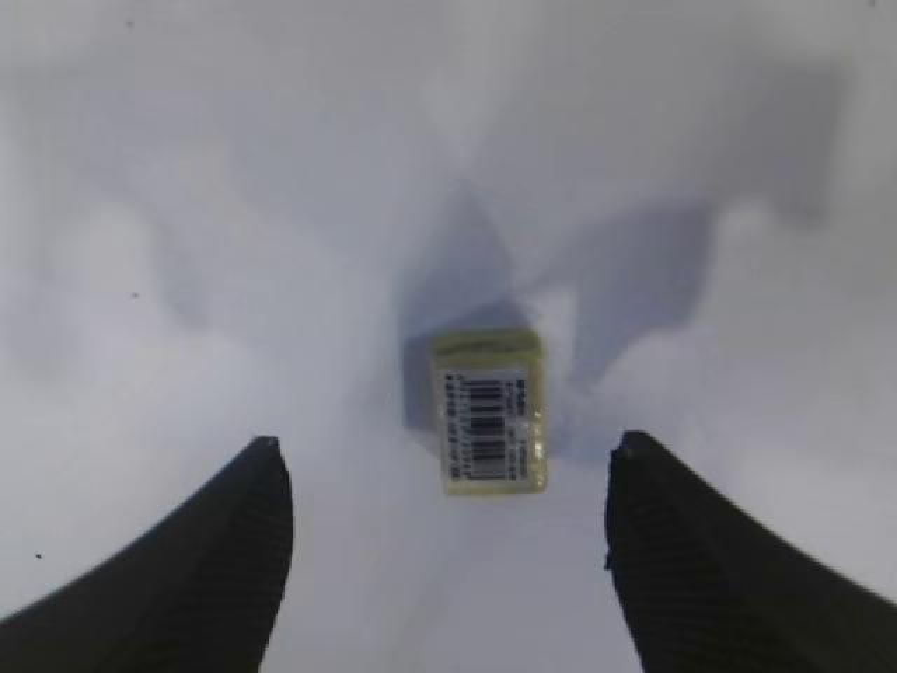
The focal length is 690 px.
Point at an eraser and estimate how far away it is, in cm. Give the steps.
Location: (488, 410)
Endpoints: (486, 329), (491, 493)
Apparent span = sqrt((491 - 486)^2 + (493 - 329)^2) = 164 px
Physical span ≈ 3.4 cm
Depth = focal length * physical span / apparent span = 690 * 3.4 / 164 = 14.3 cm
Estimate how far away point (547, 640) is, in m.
0.172
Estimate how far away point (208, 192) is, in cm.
13.5
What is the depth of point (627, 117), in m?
0.129
